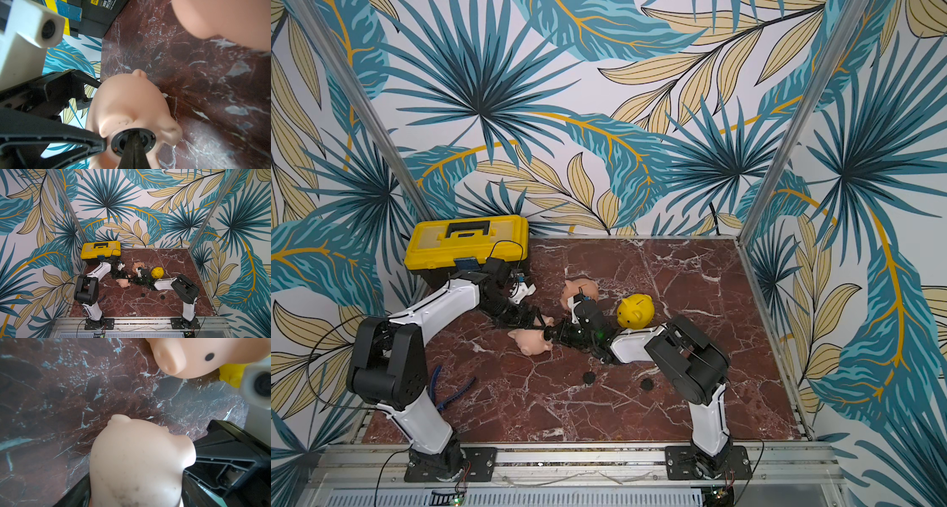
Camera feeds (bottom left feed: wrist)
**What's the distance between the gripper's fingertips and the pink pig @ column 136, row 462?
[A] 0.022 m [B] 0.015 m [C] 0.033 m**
C

